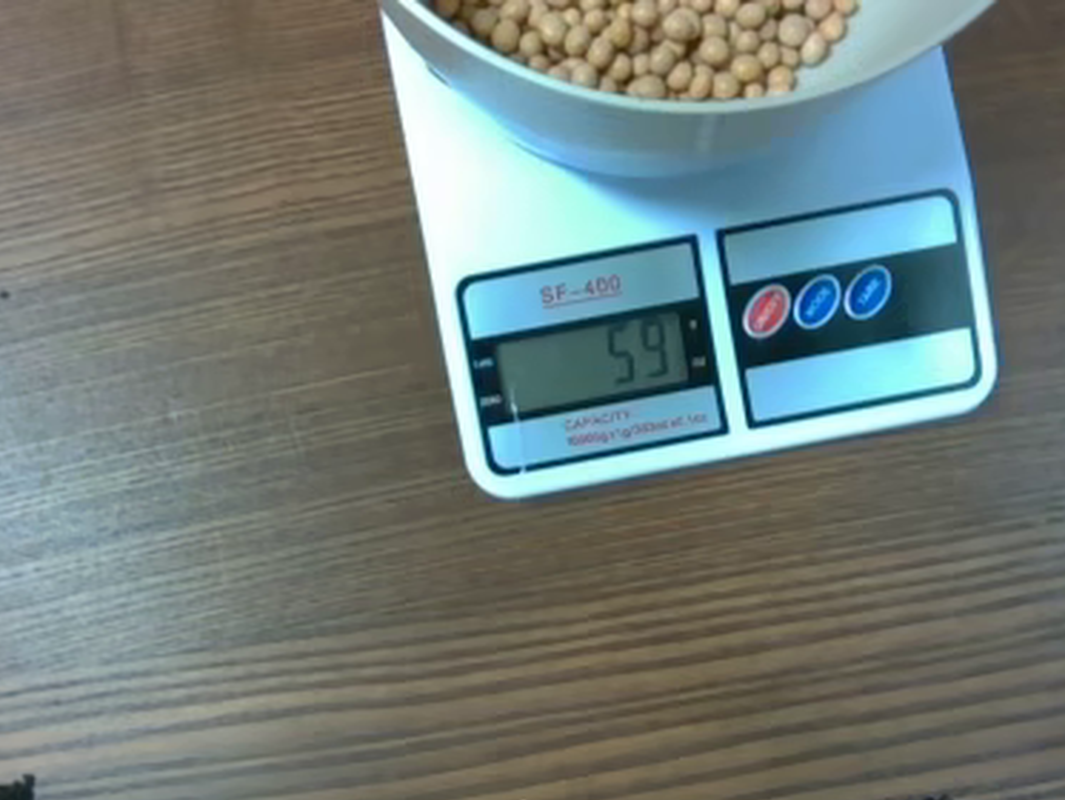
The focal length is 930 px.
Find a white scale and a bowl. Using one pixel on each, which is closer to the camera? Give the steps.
White scale: at (735, 312), depth ≈ 25.6 cm
Bowl: at (606, 132), depth ≈ 19.1 cm
Depths: 19.1 < 25.6
Answer: bowl
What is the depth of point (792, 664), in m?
0.272
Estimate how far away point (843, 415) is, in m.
0.259
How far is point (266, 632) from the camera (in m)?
0.274
